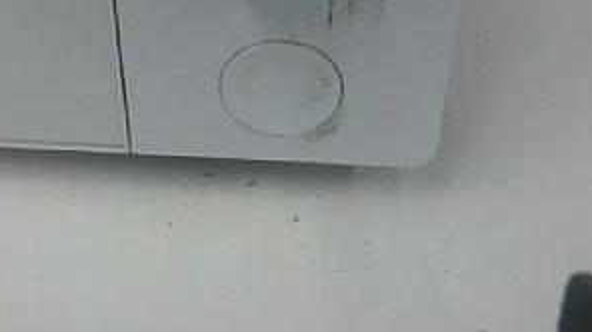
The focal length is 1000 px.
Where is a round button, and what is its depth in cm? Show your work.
Position in the image: (279, 87)
Edge pixels: (221, 90), (343, 90)
Size in pixels = 343 - 221 = 122 px
Physical size ≈ 3.5 cm
Depth = focal length × physical size / size in pixels = 1000 × 3.5 / 122 = 28.7 cm
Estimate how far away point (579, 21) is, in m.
0.395
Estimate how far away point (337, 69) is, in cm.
28.1
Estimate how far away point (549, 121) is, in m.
0.347
